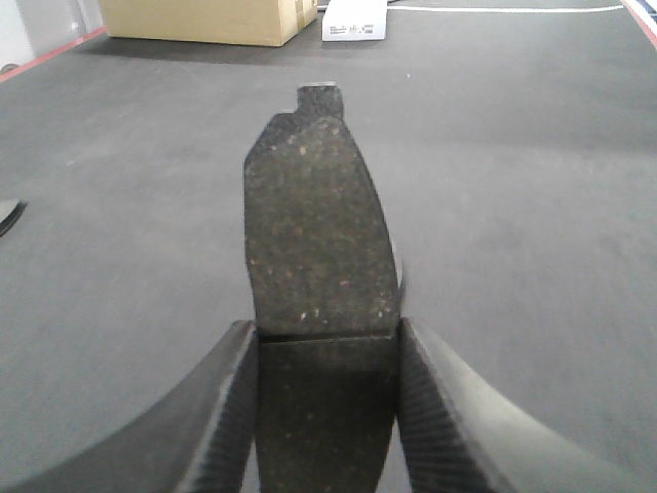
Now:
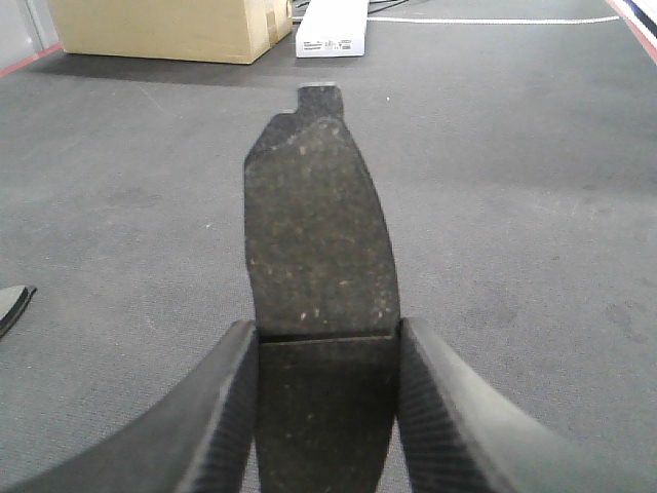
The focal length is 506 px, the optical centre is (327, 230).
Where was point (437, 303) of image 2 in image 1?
[455, 233]
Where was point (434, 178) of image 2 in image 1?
[452, 140]
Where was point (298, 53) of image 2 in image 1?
[324, 37]
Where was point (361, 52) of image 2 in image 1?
[383, 36]
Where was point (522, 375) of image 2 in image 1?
[525, 283]
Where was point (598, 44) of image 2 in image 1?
[604, 30]
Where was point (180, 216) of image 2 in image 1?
[229, 168]
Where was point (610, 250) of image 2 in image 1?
[604, 194]
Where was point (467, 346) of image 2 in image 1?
[480, 263]
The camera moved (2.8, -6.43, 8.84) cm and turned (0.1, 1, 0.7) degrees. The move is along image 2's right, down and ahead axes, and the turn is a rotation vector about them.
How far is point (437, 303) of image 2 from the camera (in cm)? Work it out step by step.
Match in image 1: (455, 233)
Lens distortion: small
Corrected for the turn = (455, 233) rotated by (-0.1, -1, -0.7) degrees = (446, 232)
Parallax in y = 232 − 303 = -71 px
Pixels from centre = 232 − 230 = 2 px
Depth = (focal length × move down − pixels from centre × move ahead) ÷ parallax = (506 × (-6.43) − 2 × 8.84) ÷ (-71) = (-3253.58 − 17.68) ÷ (-71) = -3271.26 ÷ (-71) = 46.1 cm
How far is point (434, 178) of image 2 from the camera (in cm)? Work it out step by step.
Match in image 1: (452, 140)
Lens distortion: small
Corrected for the turn = (452, 140) rotated by (-0.1, -1, -0.7) degrees = (442, 140)
Parallax in y = 140 − 178 = -38 px
Pixels from centre = 140 − 230 = -90 px
Depth = (focal length × move down − pixels from centre × move ahead) ÷ parallax = (506 × (-6.43) − (-90) × 8.84) ÷ (-38) = (-3253.58 − (-795.6)) ÷ (-38) = -2457.98 ÷ (-38) = 64.7 cm
